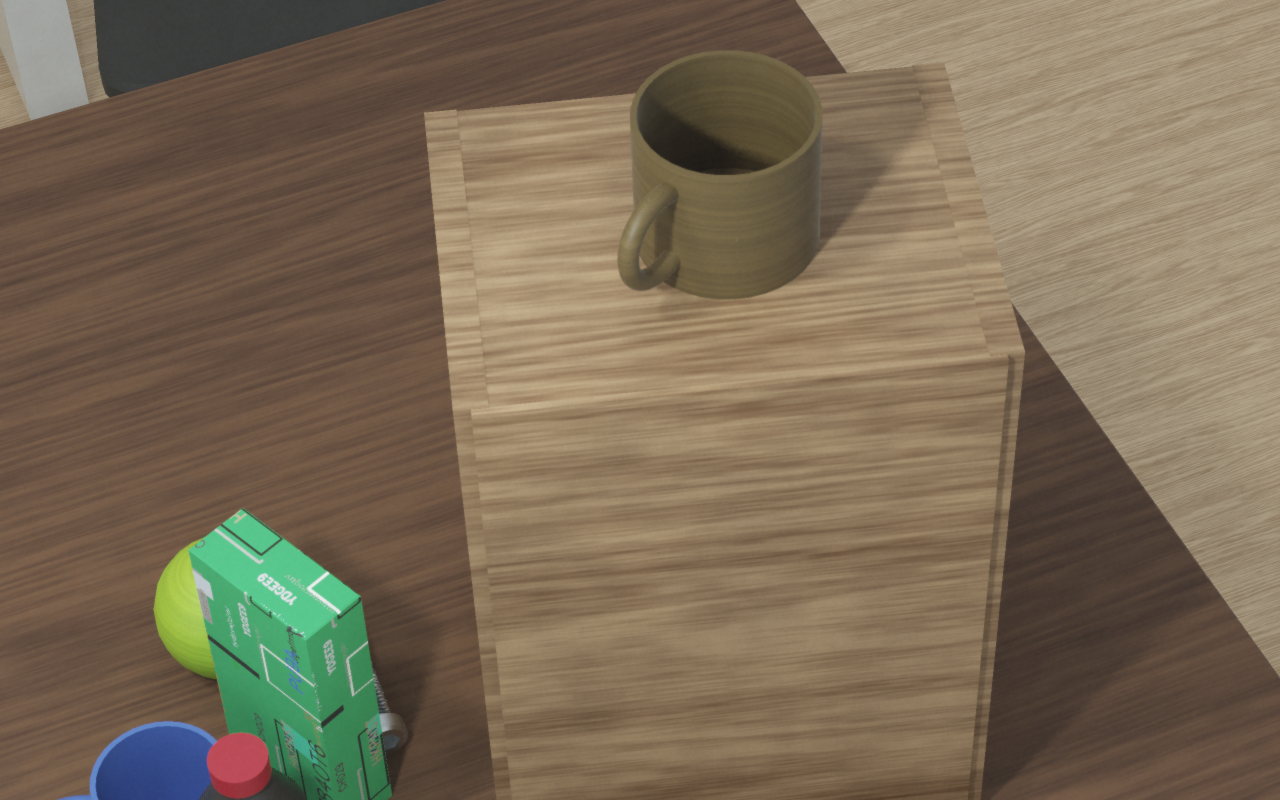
How far off is the mug @ 723,213 from whoever took this picture in metres? Leave out the unit.
Answer:
1.3
Tell me the distance between the box @ 292,660 and the mug @ 723,213. (Unit: metres) Leave out the unit.
Answer:
0.4
How far does the camera sit from the spot at 133,220 in metres? Leave out the unit.
Answer:
1.9
Need the farther of the box @ 292,660 and the spot at 1053,430 from the camera.
Answer:
spot at 1053,430
Of the spot at 934,722 and the spot at 819,12, which sits deeper in the scene?
Answer:
spot at 819,12
